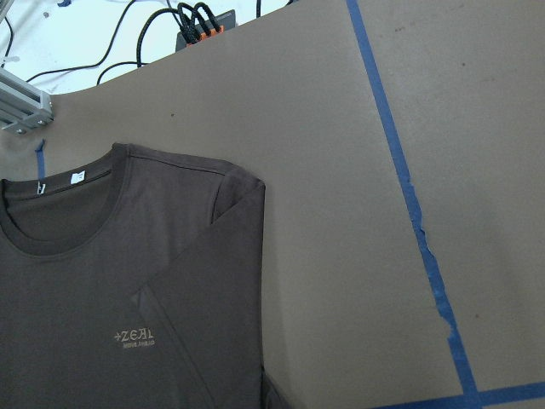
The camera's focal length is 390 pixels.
Give the depth of the point at (324,65) relative to the camera. [millimetres]
around 395 mm
how far is it the point at (126,41) to the point at (8,205)
[millimetres]
around 316 mm
How far back from the lens is the point at (383,357) (millimetres)?
around 316 mm
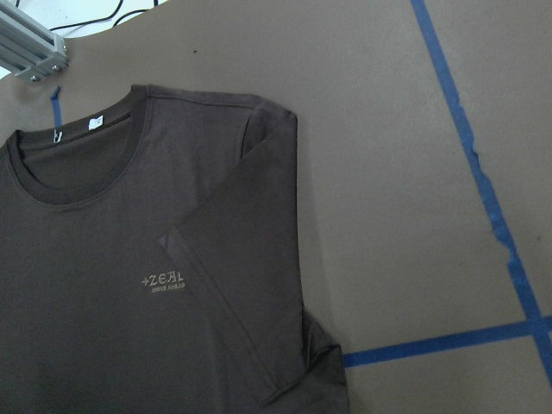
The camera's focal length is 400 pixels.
Give the depth of the point at (279,159) relative to the camera. [millimetres]
around 354 mm
how far is it the point at (286,370) to the point at (393,132)
[millimetres]
around 212 mm
How far back from the lens is the point at (80,34) (millimetres)?
around 631 mm
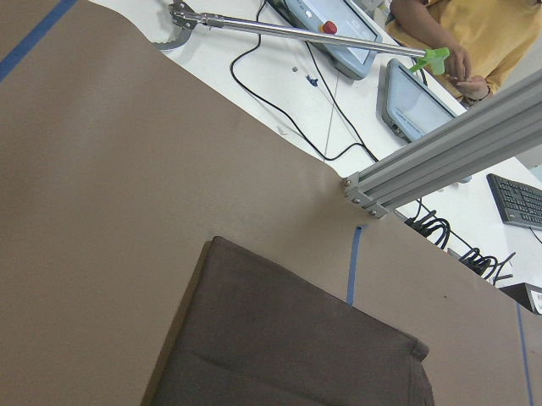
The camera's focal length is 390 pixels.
Give the depth of the point at (359,90) relative to the camera. [millimetres]
around 856 mm
how far is it the point at (154,227) to the point at (96,150)
[millimetres]
around 83 mm
How far back from the lens is the point at (96,150) (millimetres)?
around 338 mm
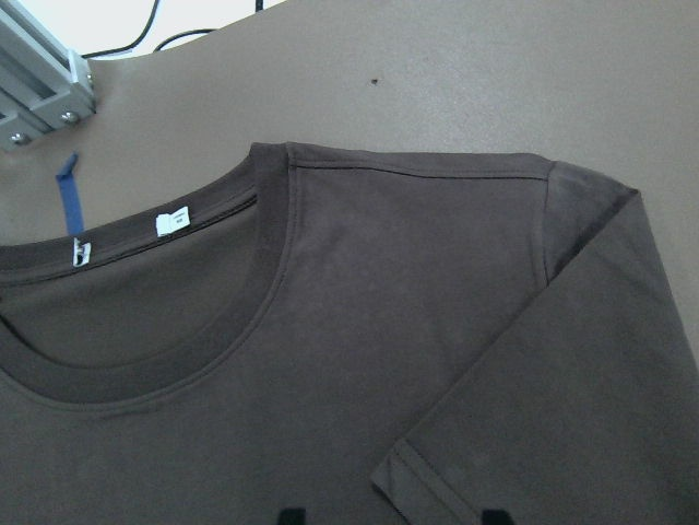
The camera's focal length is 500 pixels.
Give the depth of the point at (59,454) relative to the camera. [millimetres]
around 244 mm
how far is it the point at (276,68) to the point at (445,83)
[millimetres]
around 97 mm
How far back from the lens is the point at (469,324) (millimetres)?
around 229 mm
